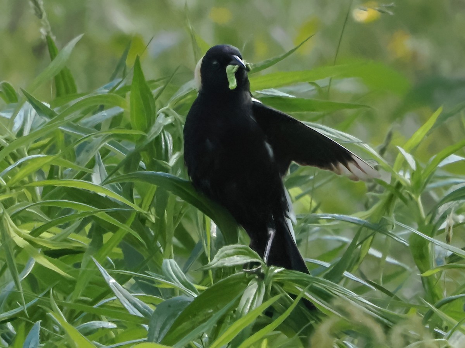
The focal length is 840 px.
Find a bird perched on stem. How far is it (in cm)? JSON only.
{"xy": [253, 154], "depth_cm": 57.0}
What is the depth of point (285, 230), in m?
0.582
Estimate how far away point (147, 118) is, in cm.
51.7
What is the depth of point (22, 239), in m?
0.474
